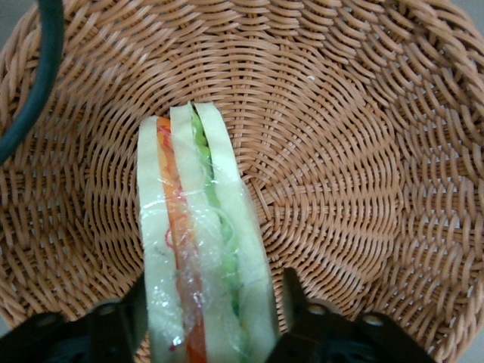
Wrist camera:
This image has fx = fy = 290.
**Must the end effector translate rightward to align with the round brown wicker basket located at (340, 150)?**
Yes.

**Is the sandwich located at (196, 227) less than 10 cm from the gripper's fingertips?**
Yes.

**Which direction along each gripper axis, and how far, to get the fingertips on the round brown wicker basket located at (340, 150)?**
Right by 7.4 cm / up by 7.0 cm / forward by 3.6 cm.

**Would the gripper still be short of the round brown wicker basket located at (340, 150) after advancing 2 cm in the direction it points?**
Yes.

